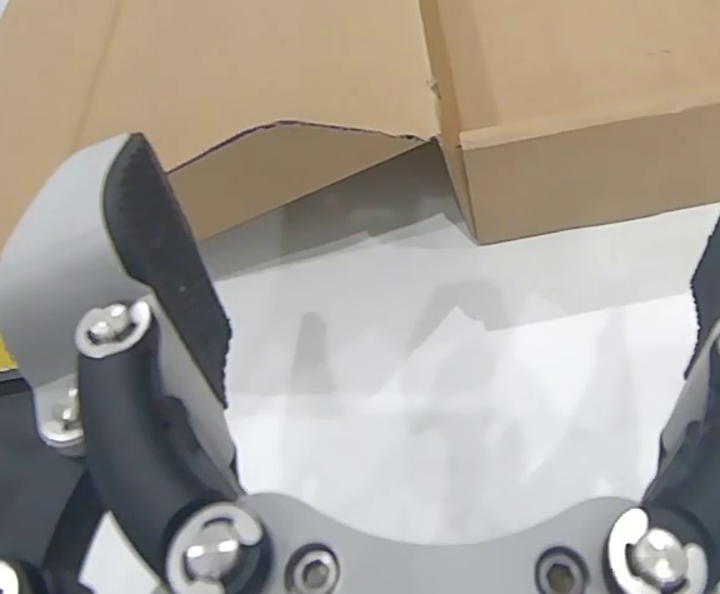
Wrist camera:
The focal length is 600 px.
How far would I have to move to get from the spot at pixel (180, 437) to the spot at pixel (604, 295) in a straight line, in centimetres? 18.7 cm
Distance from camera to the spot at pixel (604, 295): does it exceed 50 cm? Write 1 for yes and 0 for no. 0
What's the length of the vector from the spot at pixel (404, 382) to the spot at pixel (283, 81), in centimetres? 13.0 cm
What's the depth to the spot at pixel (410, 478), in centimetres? 22.4 cm
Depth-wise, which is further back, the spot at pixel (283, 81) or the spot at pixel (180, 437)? the spot at pixel (283, 81)
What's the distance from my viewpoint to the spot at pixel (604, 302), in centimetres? 22.8 cm
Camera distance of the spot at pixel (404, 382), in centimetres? 23.7 cm
